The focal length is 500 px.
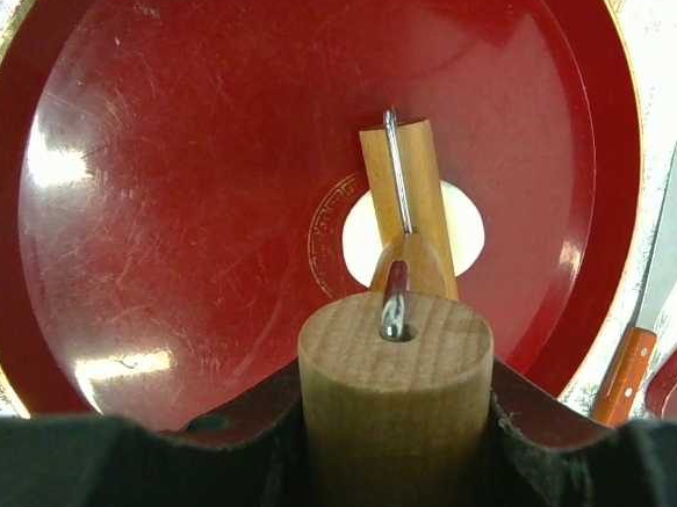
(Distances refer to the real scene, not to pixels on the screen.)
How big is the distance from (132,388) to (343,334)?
16.0cm

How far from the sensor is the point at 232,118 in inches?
8.00

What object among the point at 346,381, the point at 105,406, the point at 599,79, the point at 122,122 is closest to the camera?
the point at 346,381

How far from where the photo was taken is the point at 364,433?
77 mm

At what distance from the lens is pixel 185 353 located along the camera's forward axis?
22.2cm

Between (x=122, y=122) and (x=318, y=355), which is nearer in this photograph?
(x=318, y=355)

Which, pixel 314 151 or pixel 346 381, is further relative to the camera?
pixel 314 151

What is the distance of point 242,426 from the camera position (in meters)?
0.07

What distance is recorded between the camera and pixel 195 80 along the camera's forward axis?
0.639 feet

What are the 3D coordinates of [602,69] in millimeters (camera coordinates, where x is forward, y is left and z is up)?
(243, -134, 94)

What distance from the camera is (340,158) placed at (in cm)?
22.3

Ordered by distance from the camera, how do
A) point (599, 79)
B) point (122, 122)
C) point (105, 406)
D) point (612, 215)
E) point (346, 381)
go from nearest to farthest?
point (346, 381) → point (122, 122) → point (105, 406) → point (599, 79) → point (612, 215)

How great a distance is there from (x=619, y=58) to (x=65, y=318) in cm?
27.1

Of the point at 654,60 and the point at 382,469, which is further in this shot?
the point at 654,60

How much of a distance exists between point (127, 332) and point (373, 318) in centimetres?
14.9

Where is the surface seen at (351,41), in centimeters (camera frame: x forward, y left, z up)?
(21.1, -0.6, 8.8)

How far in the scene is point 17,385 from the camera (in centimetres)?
18.0

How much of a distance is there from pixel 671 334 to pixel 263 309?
12.64 inches

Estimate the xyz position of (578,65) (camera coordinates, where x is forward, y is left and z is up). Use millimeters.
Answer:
(251, -125, 98)

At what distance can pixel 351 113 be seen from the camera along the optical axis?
22.0cm

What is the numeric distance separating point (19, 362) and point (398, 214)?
14.5cm

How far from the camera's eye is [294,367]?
10.5cm

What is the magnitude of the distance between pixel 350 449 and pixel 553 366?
0.830 ft
